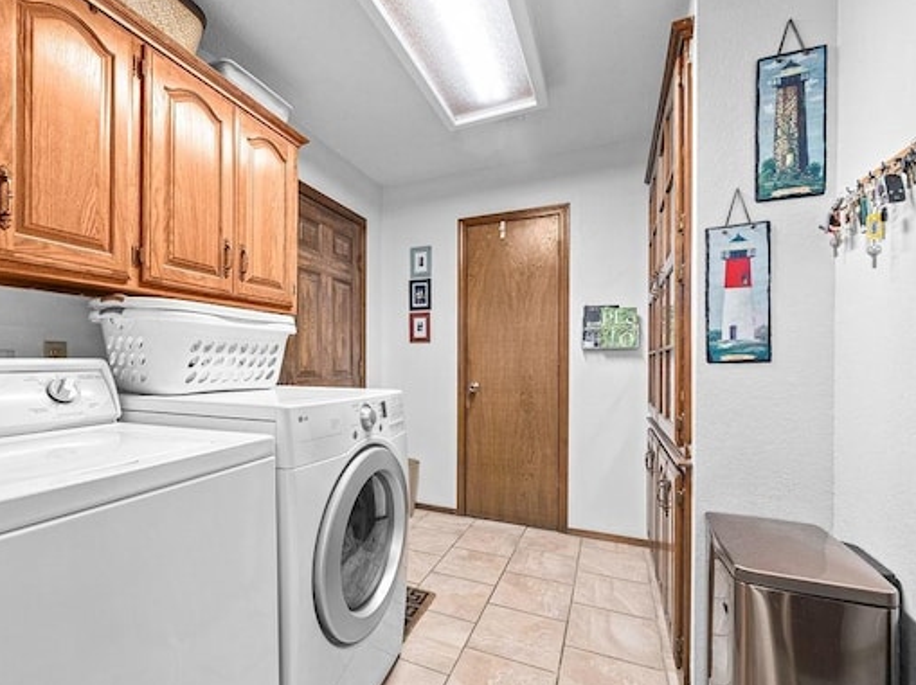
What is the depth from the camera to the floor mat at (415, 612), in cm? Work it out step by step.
Edge pixels: (410, 587), (404, 639)
Actual size across the line of sight ≈ 24.4 cm
Size in pixels = √((410 − 404)² + (639 − 587)²) = 52 px
Focal length ≈ 450 px
Depth = focal length × actual size ÷ size in pixels = 450 × 24.4 ÷ 52 = 211.2 cm
